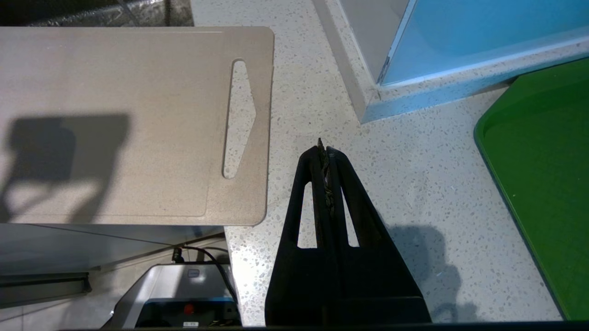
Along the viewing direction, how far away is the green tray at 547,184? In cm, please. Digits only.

31.0

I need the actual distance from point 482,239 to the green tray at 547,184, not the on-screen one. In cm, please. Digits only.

10.0

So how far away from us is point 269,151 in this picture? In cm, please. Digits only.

33.1

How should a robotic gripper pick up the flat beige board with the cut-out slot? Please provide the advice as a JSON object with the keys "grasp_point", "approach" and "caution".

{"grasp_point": "the strip along the edge beside the cut-out slot", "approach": "pass one finger through the slot and close the other against the outer edge", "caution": "grip firmly and lift slowly, as the board is wide and may tilt"}

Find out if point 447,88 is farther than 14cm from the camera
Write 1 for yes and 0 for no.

1

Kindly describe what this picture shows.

The picture shows a downward view past a black two-fingered gripper onto a pale speckled counter, with a beige board with a cut-out slot on the left and part of a green tray on the right.

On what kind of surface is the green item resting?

A pale, speckled countertop.

